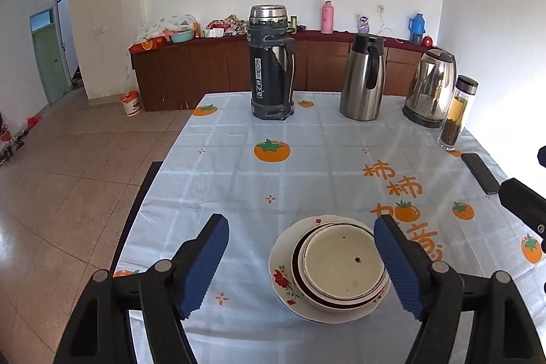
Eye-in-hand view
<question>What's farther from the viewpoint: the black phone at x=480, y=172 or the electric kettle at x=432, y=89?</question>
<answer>the electric kettle</answer>
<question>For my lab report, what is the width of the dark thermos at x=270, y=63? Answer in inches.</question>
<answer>4.8 inches</answer>
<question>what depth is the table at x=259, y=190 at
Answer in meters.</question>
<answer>0.482 meters</answer>
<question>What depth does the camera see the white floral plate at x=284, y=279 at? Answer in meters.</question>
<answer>0.299 meters</answer>
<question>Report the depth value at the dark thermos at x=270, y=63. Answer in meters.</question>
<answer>0.610 meters</answer>
